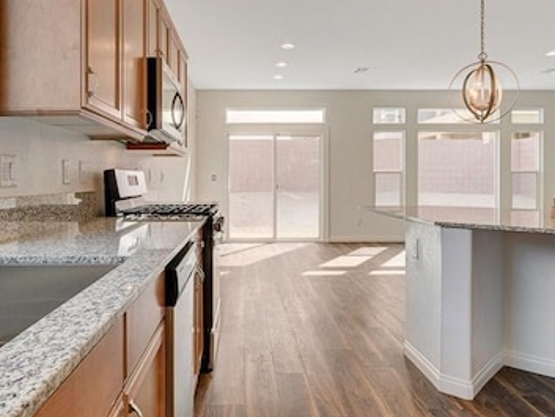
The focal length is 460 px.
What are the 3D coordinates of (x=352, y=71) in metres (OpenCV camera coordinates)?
(1.06, -1.95, 6.49)

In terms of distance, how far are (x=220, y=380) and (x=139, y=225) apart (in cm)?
101

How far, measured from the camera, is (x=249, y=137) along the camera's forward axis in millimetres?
7807

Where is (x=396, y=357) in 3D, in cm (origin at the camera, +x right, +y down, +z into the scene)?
(74, 92, 300)

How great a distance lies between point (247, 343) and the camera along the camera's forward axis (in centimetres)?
316

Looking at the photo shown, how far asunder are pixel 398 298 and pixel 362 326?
96 cm

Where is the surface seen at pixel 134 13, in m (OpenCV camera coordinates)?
(-0.79, -1.08, 2.42)

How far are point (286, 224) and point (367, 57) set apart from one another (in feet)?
10.6

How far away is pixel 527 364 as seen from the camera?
9.41 ft

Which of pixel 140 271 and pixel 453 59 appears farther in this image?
pixel 453 59

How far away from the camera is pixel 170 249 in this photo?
1516mm

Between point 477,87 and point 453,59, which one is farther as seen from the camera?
point 453,59

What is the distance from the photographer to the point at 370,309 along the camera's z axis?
4053 mm

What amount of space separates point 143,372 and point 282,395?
4.75ft

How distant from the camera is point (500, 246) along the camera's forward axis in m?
2.78

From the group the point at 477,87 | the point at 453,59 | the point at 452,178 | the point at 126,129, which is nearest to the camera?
the point at 126,129

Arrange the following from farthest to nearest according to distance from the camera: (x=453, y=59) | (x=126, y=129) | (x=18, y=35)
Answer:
(x=453, y=59) > (x=126, y=129) > (x=18, y=35)

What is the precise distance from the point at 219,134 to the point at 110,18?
228 inches

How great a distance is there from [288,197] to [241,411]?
5.76 m

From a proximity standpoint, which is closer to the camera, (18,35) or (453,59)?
(18,35)

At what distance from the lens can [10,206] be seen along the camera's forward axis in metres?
1.76

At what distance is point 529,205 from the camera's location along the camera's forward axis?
839 cm

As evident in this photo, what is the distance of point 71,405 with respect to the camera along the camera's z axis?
697 millimetres
